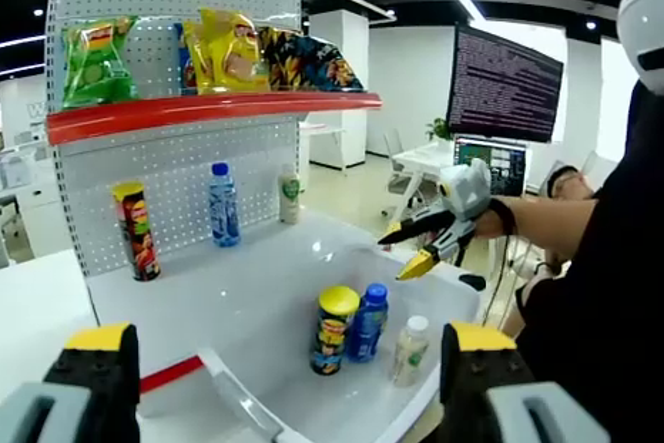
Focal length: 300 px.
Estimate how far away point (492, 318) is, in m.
1.469
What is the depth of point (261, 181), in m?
0.892
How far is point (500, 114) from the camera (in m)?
0.843
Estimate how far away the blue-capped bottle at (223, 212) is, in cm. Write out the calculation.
True span ≈ 20.9 cm
Opposite edges: (219, 162), (227, 246)
Span in pixels = √((227 - 219)² + (246 - 162)²) = 84 px
Depth = focal length × true span / span in pixels = 300 × 20.9 / 84 = 74.6 cm
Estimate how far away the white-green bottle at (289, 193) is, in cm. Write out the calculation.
True span ≈ 16.9 cm
Opposite edges: (289, 164), (289, 222)
Span in pixels = 222 - 164 = 58 px
Depth = focal length × true span / span in pixels = 300 × 16.9 / 58 = 87.4 cm
